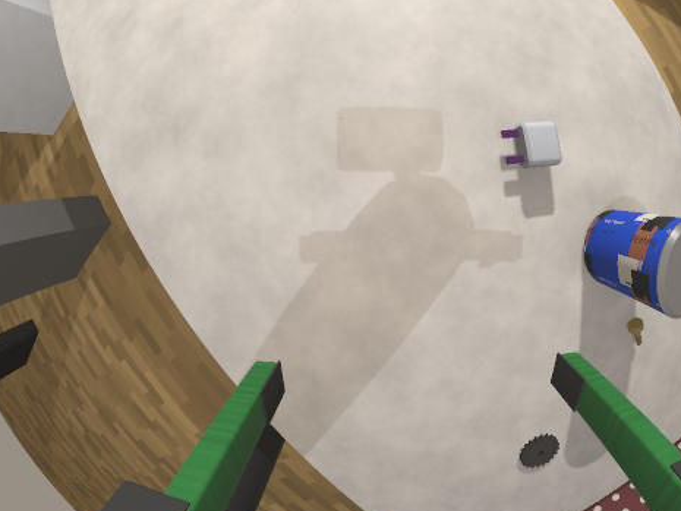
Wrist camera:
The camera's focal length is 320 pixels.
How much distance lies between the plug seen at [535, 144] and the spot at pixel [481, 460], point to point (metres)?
Approximately 0.336 m.

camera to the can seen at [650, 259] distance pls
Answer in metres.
Somewhere near 0.144 m.

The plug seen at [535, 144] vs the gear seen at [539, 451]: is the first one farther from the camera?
nope

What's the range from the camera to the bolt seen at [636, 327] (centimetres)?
The bolt seen at [636, 327] sits about 22.4 cm away.

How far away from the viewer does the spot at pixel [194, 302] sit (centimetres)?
The depth is 30.6 cm.

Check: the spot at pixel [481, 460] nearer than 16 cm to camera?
nope

